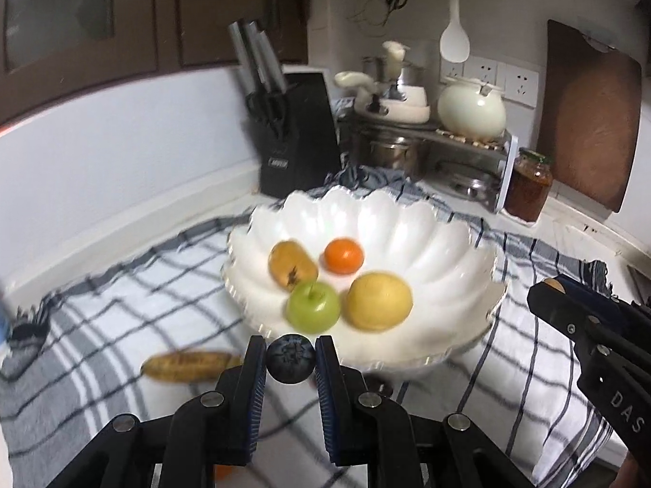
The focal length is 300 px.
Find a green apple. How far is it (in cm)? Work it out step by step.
Position in the image: (313, 308)
Edges: (286, 307), (340, 307)
Span in the image = 340 - 286 = 54 px
Physical span ≈ 4.8 cm
Distance from the camera = focal length × physical span / span in the image = 300 × 4.8 / 54 = 26.7 cm
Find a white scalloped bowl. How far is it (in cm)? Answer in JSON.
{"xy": [449, 275], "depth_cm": 31.2}
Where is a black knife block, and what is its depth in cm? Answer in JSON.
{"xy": [300, 161], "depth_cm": 48.4}
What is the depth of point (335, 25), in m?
0.53
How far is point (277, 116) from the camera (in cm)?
43.2
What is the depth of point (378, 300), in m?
0.24
